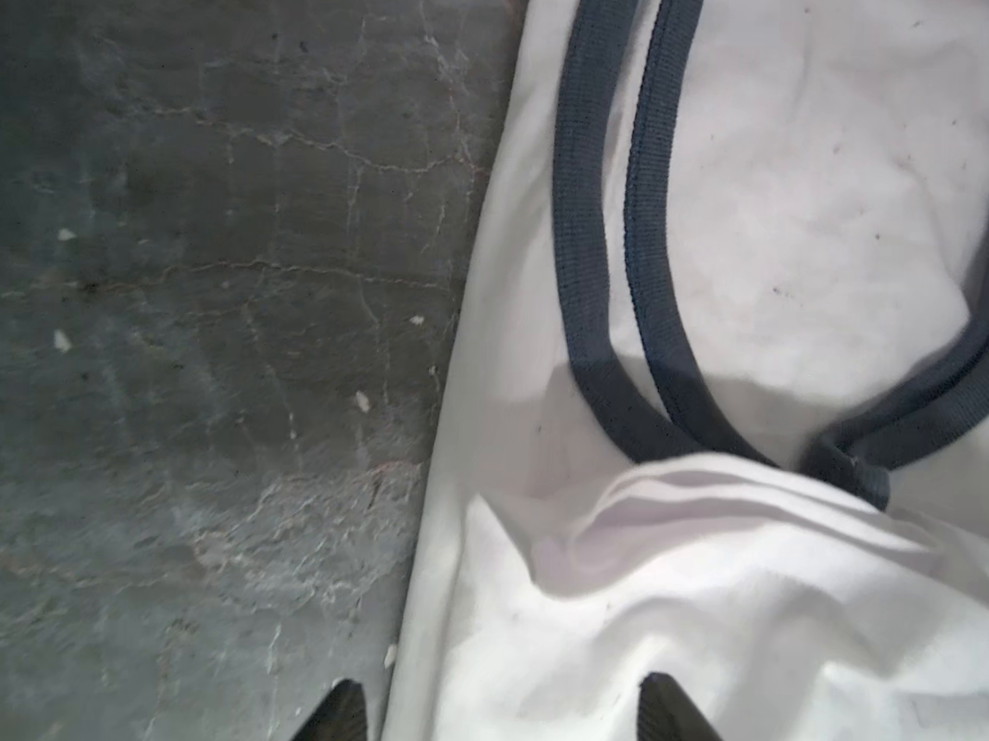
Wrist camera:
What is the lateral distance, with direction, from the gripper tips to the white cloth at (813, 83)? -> Right 0.110 metres.
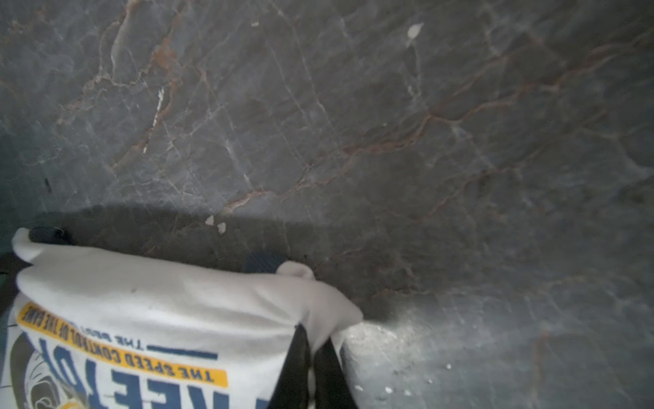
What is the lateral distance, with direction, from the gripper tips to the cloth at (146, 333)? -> Left 0.082 metres.
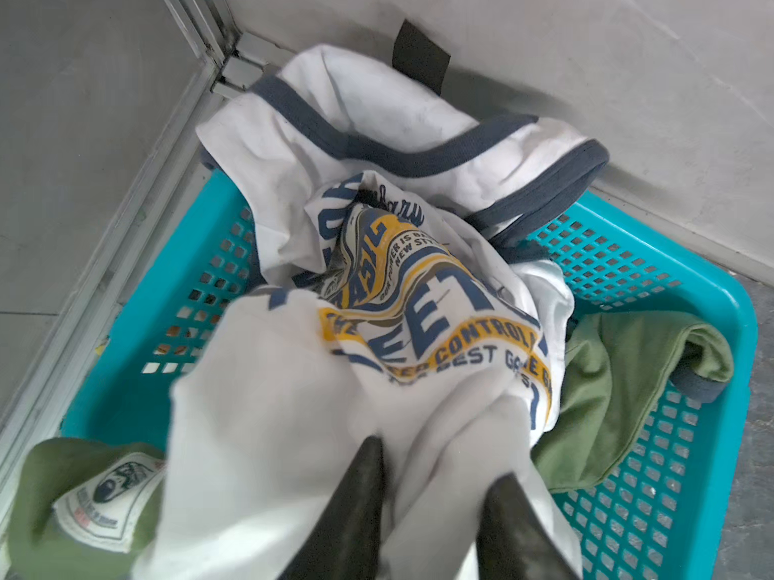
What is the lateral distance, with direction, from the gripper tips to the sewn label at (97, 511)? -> Left 0.137 metres.
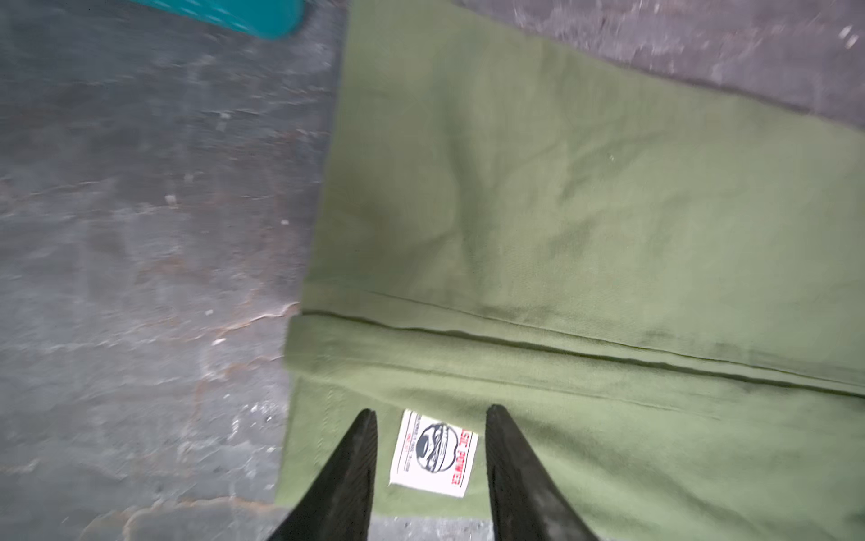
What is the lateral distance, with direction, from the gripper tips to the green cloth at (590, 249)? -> Right 0.093 metres.
